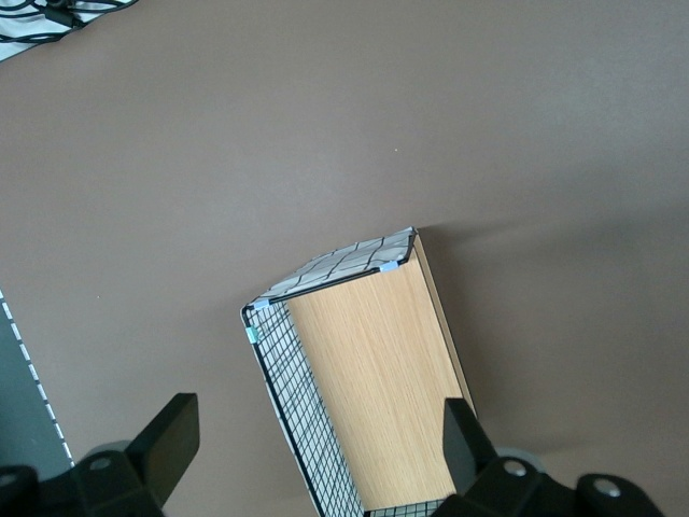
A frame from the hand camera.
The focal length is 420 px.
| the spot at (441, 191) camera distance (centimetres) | 56.1 |
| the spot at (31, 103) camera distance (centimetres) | 64.4 |
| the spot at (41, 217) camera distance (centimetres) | 66.9 |
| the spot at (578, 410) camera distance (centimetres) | 57.8 |
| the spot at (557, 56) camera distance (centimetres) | 51.1 |
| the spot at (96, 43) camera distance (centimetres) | 61.4 |
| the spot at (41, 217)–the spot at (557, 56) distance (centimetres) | 78.9 |
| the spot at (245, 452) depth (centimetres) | 68.0 |
